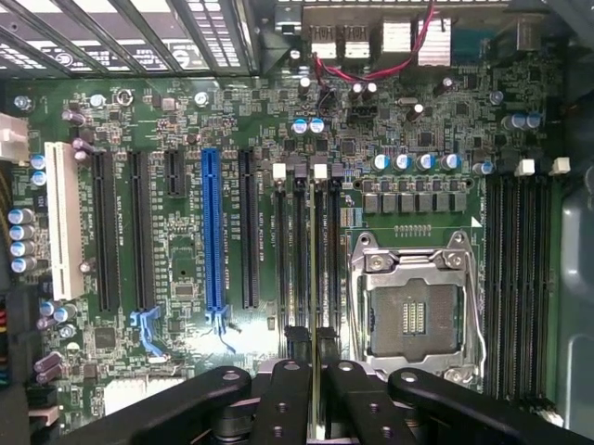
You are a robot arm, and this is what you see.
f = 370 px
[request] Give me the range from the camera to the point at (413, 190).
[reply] It's 21.5 cm away.
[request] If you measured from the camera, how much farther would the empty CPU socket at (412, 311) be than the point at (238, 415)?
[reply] Something like 12.4 cm.
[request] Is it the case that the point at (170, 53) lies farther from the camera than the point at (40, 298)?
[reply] no
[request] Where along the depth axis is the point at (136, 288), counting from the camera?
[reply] Somewhere near 20.7 cm.
